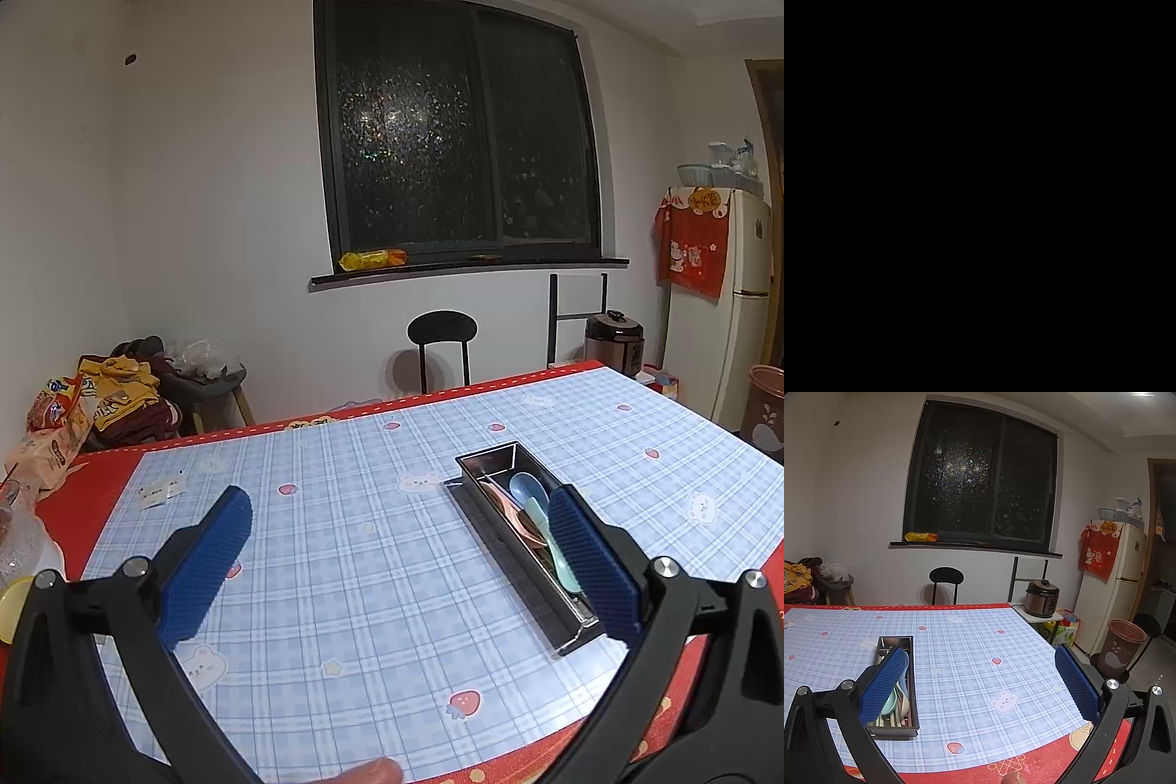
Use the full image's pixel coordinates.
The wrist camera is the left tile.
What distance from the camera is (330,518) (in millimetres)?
453

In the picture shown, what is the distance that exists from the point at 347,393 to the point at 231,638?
1231mm

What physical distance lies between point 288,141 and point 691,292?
6.553 feet

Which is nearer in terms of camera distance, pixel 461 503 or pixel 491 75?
pixel 461 503

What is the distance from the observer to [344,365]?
4.760ft

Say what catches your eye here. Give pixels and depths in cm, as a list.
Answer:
- light blue spoon (528, 489): 44.4 cm
- pinkish utensil (500, 504): 41.4 cm
- bench (342, 603): 32.8 cm

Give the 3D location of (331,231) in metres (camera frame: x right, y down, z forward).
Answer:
(-0.229, -0.606, 1.305)

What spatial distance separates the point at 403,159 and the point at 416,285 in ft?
1.798

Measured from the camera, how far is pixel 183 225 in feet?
3.616

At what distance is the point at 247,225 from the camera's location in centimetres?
117.4

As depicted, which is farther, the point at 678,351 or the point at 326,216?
the point at 678,351

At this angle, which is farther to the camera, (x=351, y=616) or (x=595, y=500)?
(x=595, y=500)

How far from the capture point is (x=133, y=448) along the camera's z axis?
0.646 metres

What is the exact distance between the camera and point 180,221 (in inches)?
43.05

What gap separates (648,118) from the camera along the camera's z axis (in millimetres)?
1283

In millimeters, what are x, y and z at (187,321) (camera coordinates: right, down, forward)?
(-768, -259, 1223)

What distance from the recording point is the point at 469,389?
0.766 meters

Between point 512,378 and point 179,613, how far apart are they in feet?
2.628
